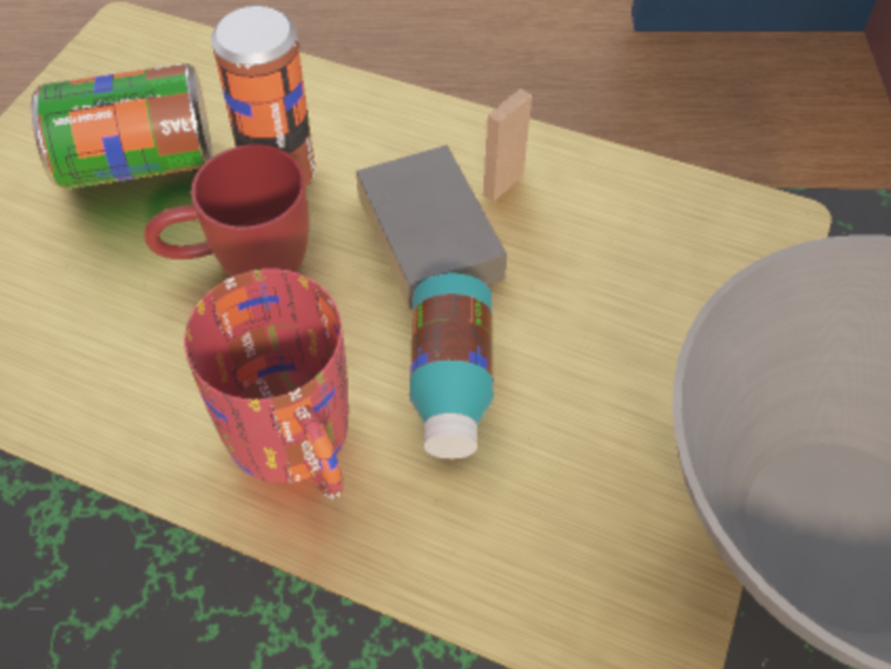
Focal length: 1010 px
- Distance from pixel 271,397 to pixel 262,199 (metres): 0.15
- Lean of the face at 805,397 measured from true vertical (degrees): 31
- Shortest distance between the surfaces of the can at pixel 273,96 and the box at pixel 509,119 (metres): 0.12
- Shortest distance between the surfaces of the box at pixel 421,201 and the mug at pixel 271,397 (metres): 0.07
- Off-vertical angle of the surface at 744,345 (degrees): 25
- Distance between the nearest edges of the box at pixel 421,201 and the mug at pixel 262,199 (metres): 0.04
